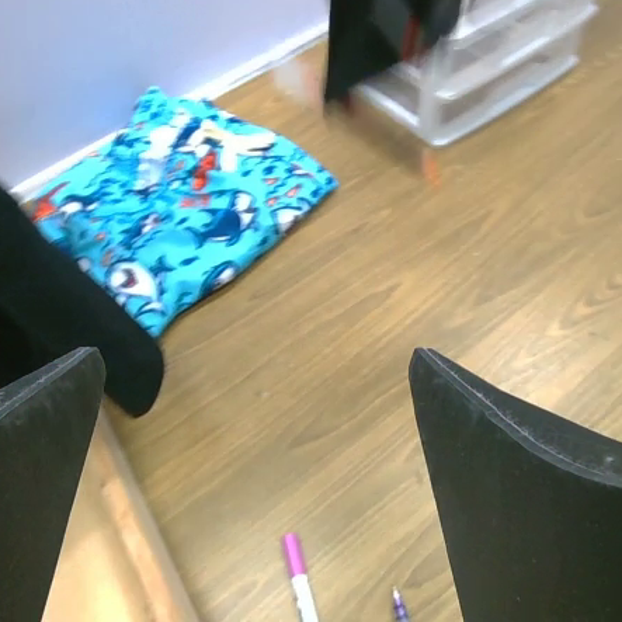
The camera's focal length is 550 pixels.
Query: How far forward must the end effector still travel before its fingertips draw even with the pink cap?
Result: Around 4.1 centimetres forward.
